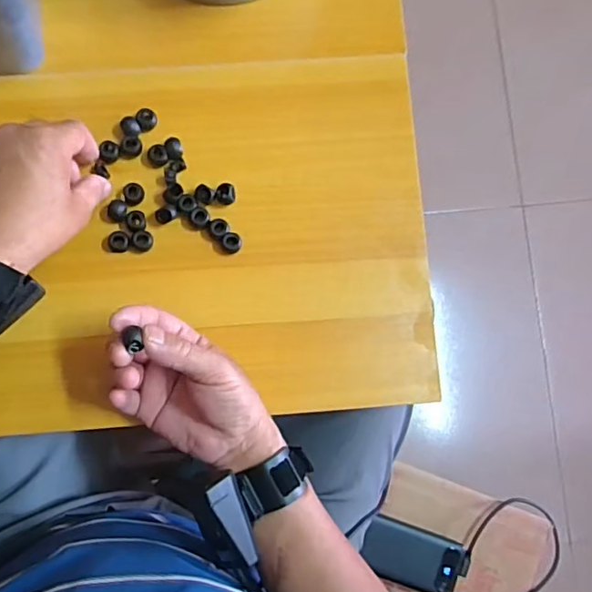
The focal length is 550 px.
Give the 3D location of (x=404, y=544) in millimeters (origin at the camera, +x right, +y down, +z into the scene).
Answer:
(127, 312, 679)

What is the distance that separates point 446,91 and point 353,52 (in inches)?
23.91

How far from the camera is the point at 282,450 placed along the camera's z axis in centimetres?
40.1

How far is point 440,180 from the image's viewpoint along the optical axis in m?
1.082

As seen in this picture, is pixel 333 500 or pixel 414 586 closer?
pixel 333 500

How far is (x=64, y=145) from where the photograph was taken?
1.191ft

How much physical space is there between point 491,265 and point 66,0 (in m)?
0.803

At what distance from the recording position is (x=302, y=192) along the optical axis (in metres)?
0.475

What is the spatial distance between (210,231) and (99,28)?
0.687 feet

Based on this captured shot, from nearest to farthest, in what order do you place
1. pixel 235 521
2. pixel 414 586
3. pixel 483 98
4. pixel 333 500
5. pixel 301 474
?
pixel 235 521
pixel 301 474
pixel 333 500
pixel 414 586
pixel 483 98

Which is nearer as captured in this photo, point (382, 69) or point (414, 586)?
point (382, 69)

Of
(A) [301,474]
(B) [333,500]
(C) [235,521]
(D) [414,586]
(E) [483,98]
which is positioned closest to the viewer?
(C) [235,521]

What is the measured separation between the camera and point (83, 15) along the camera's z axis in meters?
0.474

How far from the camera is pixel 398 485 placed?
71.1 cm

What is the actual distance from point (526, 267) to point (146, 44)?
2.474 ft

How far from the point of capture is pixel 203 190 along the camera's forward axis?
451 millimetres

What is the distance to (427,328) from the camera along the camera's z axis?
1.540ft

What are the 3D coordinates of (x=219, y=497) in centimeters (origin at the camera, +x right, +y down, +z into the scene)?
(-5.5, 13.9, 35.6)

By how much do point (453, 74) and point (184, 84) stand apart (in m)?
0.707

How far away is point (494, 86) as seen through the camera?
1035mm

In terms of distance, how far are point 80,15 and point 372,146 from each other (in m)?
0.277

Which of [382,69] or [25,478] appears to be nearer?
[25,478]

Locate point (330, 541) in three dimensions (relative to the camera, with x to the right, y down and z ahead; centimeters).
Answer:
(2.1, 18.1, 39.1)
